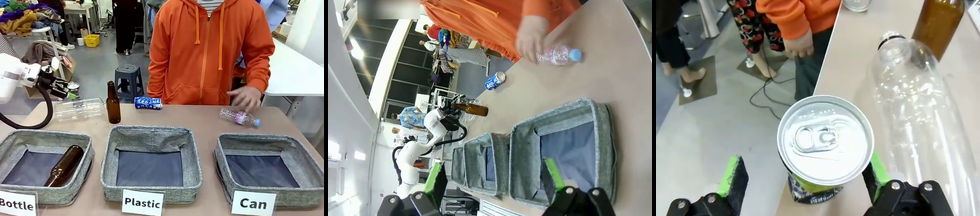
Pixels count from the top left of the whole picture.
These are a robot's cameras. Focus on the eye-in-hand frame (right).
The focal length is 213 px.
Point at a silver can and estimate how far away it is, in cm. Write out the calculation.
Location: (825, 138)
Opposite edges: (777, 137), (873, 143)
Apparent size = sqrt((873 - 777)**2 + (143 - 137)**2) = 96 px
Actual size ~ 5.1 cm
Distance = focal length * actual size / apparent size = 213 * 5.1 / 96 = 11.3 cm
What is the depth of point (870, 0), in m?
0.312
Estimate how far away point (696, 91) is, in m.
1.367
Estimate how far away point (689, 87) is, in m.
1.355
